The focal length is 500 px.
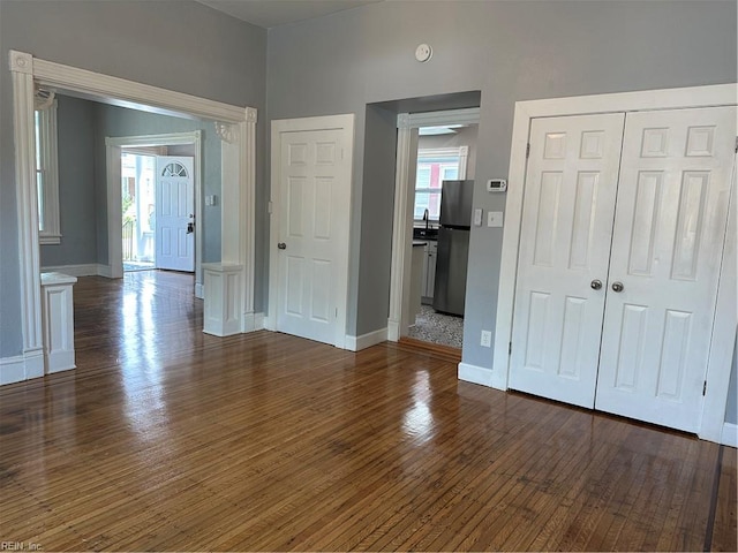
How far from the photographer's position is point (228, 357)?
13.7ft

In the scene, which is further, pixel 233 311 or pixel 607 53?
pixel 233 311

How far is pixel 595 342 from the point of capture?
331 cm

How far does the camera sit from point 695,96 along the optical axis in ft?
9.37

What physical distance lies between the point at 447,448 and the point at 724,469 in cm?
145

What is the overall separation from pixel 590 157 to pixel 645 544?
224cm

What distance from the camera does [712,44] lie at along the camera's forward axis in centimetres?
281

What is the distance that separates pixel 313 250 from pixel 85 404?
2293 mm

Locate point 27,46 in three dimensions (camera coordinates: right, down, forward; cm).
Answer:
(-219, -147, 319)

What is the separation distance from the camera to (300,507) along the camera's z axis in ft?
7.04

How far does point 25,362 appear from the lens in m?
3.38

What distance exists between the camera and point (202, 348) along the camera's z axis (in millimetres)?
4391

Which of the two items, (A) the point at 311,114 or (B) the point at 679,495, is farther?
(A) the point at 311,114

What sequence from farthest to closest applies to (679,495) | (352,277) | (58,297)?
(352,277) > (58,297) > (679,495)

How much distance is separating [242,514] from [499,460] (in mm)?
1339

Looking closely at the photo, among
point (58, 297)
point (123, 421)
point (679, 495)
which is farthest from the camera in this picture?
point (58, 297)

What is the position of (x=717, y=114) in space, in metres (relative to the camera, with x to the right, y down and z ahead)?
(1.97, -0.92, 2.81)

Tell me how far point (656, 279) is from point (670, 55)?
4.34 feet

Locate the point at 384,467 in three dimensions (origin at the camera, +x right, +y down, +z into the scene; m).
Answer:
(0.08, 0.96, 2.51)

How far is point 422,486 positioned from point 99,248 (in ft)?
23.9

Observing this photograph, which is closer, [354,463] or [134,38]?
[354,463]

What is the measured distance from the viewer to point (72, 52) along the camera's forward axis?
341 cm

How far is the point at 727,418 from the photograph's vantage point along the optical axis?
2930mm
